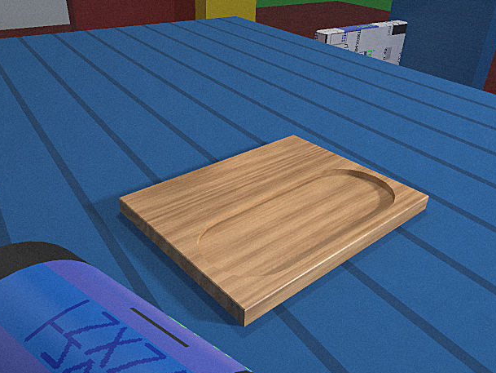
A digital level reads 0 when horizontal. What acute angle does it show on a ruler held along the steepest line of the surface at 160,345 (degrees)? 22
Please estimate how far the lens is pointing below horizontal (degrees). 31
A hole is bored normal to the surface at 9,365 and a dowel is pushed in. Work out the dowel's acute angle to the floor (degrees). 66
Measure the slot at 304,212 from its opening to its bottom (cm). 0.4
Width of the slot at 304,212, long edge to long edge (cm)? 5.5
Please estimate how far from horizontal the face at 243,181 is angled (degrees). 0
